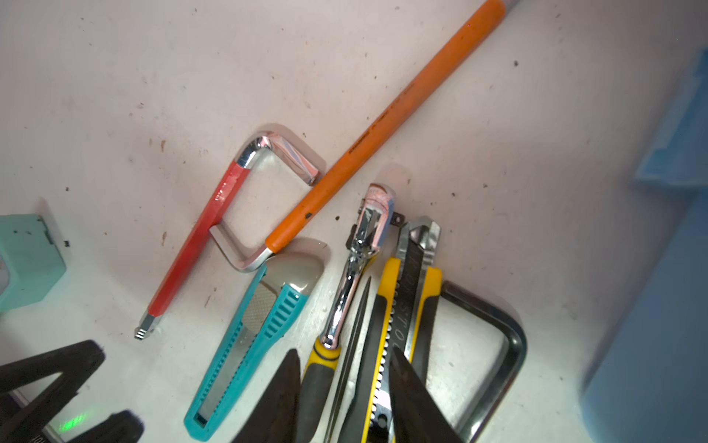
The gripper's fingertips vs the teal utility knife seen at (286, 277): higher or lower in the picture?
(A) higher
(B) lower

(B)

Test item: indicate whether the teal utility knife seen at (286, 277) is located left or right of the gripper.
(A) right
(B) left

(B)

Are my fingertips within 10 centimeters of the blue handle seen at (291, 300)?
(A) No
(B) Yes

(B)

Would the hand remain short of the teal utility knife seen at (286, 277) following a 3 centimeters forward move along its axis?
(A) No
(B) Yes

(B)

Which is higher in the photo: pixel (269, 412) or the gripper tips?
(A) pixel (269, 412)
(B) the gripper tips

(B)

